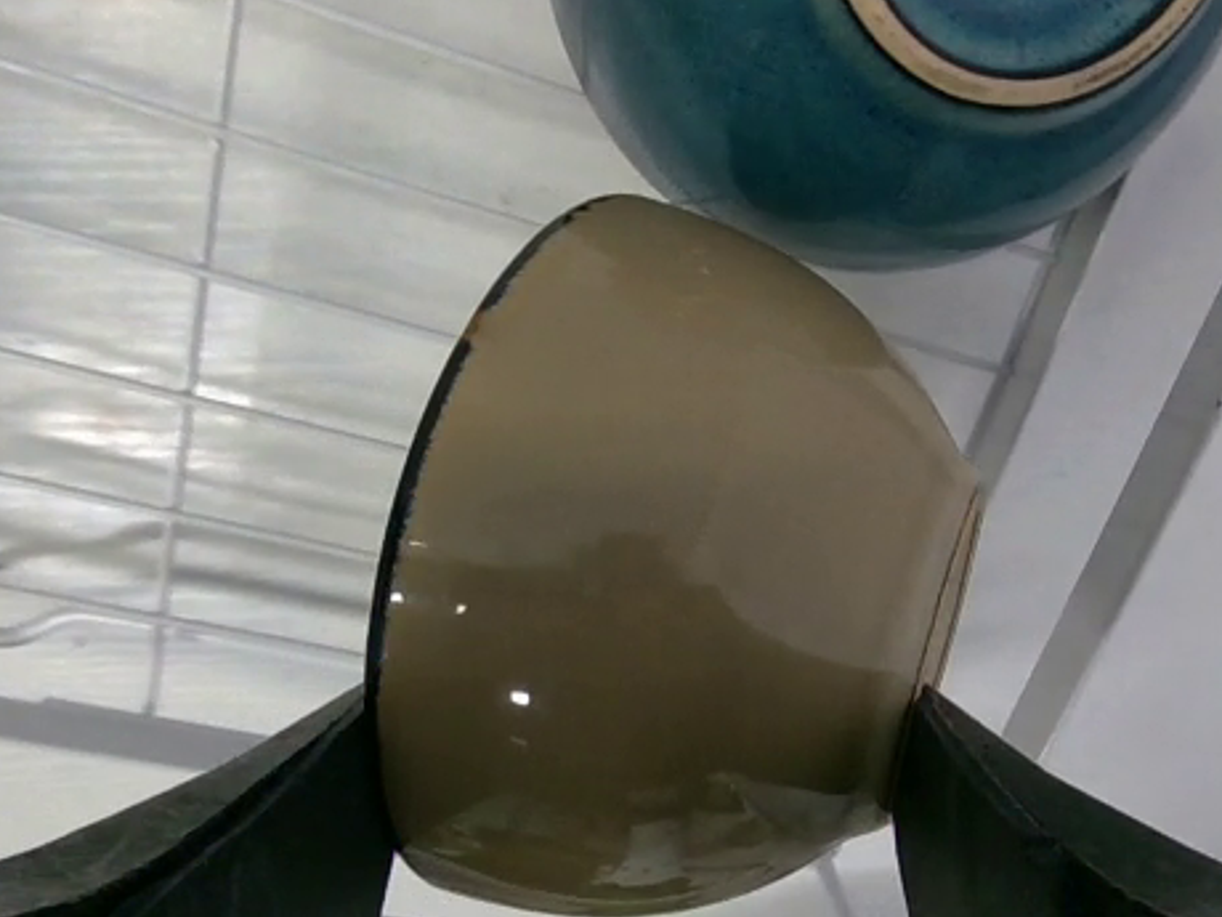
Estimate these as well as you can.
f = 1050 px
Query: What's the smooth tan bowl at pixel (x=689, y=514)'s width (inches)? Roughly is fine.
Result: About 3in.
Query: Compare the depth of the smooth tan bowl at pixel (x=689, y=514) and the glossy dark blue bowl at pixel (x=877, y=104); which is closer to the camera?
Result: The smooth tan bowl.
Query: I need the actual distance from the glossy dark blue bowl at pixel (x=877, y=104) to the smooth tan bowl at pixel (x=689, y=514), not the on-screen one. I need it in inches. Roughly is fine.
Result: About 3in.
